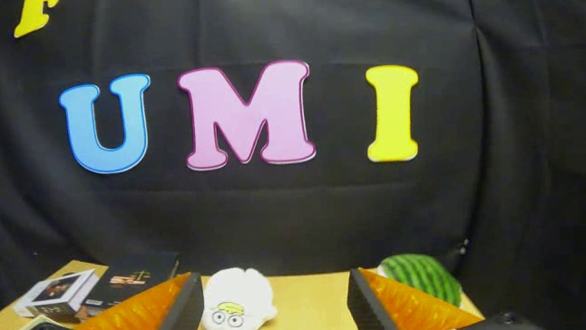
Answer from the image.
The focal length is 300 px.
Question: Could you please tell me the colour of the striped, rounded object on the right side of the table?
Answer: Green

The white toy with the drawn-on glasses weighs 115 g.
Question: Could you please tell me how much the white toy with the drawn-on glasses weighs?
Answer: 115 g

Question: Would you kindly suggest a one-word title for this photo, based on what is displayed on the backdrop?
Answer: Letters

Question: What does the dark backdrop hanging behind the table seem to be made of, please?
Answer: Fabric

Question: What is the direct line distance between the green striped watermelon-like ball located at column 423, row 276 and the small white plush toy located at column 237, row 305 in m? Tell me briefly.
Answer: About 0.355 m, straight-line.

